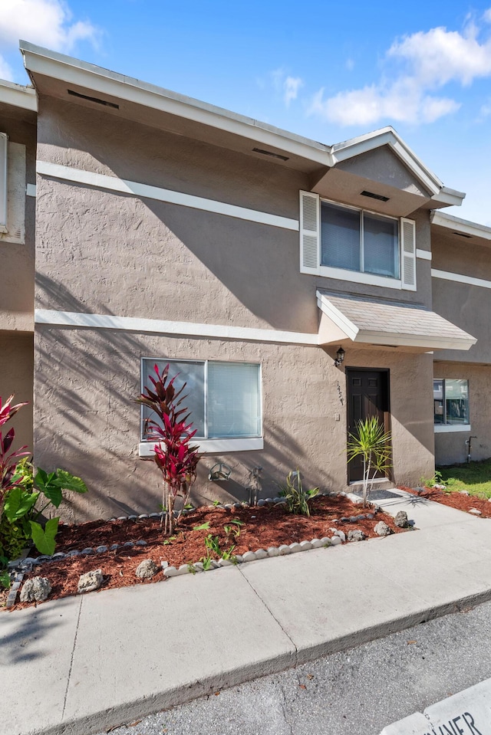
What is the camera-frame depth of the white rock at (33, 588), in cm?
370.3
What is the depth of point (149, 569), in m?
4.13
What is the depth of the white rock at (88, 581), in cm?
387.9
